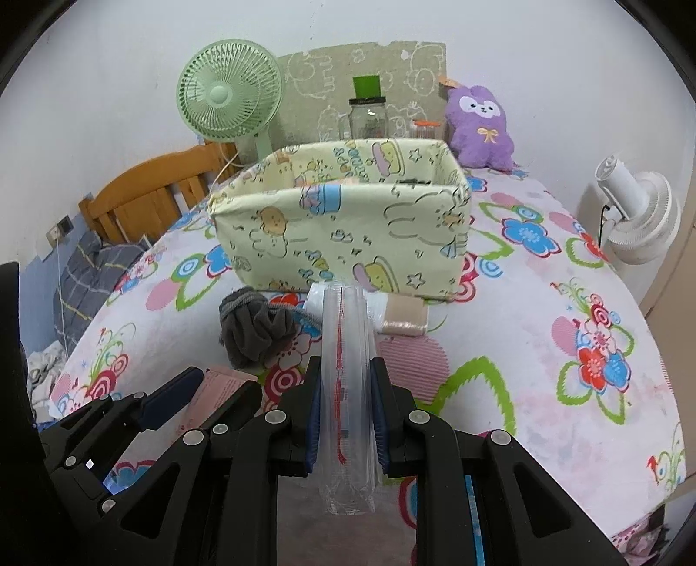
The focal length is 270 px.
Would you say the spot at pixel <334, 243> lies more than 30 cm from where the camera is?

No.

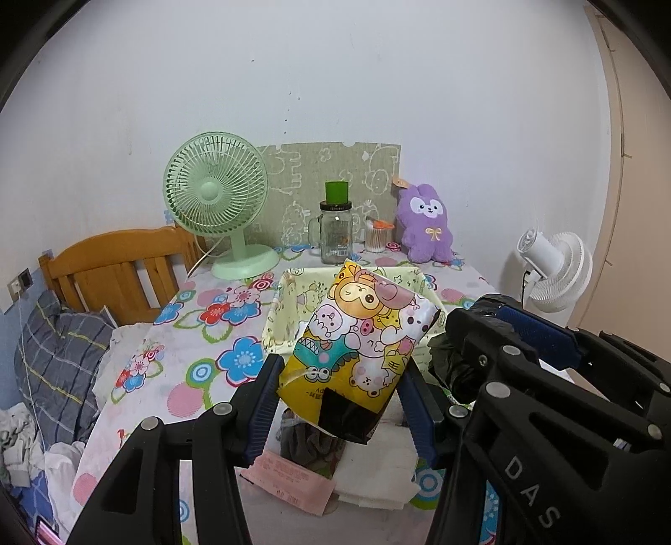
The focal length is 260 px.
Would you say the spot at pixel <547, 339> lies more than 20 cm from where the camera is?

No.

